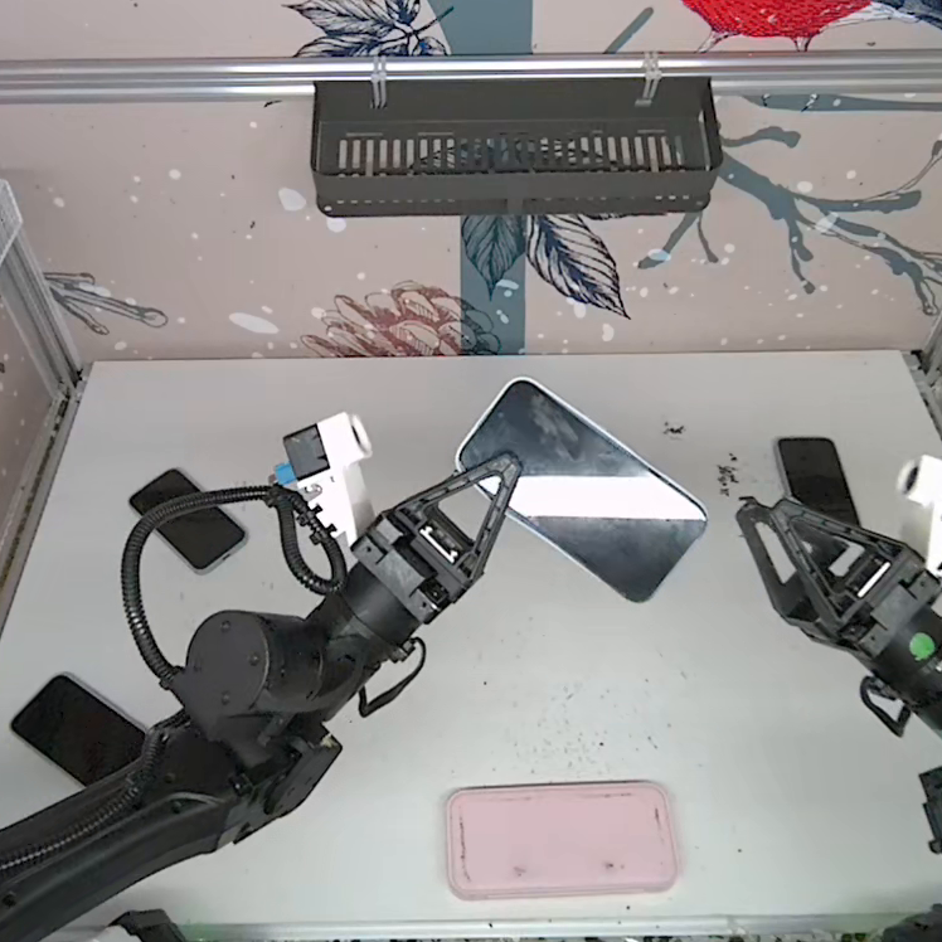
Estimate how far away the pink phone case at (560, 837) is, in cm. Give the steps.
Physical span ~ 20.5 cm
Edges: (446, 842), (675, 832)
Apparent span = sqrt((675 - 446)**2 + (842 - 832)**2) = 229 px
Focal length ~ 920 px
Distance from the camera = focal length * physical span / apparent span = 920 * 20.5 / 229 = 82.4 cm
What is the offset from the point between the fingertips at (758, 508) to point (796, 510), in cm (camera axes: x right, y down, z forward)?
1.1, -0.1, -3.9
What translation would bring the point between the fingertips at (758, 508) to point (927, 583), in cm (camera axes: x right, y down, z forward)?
8.3, 4.2, -5.7
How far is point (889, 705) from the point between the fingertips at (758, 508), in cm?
15.2
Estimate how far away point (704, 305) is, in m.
1.245
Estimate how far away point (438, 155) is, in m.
1.100
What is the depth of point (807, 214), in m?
1.135
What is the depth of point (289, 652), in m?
0.515
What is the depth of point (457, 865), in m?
0.801
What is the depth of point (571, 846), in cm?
81.3
